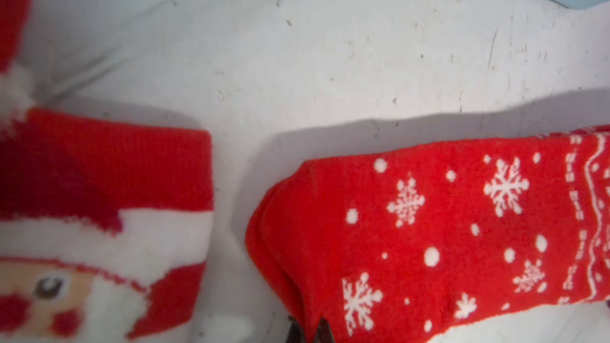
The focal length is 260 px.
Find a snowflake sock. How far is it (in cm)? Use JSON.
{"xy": [417, 241], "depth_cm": 10.7}
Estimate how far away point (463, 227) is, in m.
0.115
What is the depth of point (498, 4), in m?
0.125
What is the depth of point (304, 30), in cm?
9.1
